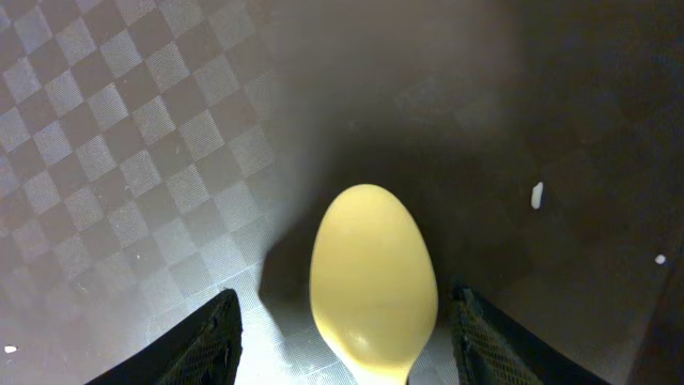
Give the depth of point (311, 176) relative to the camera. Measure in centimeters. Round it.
10

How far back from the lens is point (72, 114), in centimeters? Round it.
12

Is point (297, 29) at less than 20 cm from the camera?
Yes.

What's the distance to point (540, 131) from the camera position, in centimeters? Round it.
9

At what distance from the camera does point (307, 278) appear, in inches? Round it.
4

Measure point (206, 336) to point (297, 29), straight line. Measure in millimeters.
86

